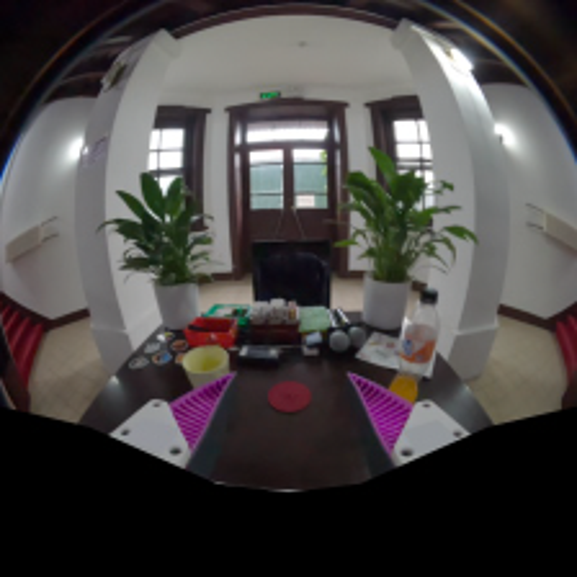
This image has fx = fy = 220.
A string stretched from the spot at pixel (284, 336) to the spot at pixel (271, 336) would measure 42 millimeters.
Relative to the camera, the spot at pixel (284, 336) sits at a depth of 711 millimeters.
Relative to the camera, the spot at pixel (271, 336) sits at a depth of 716 millimeters.
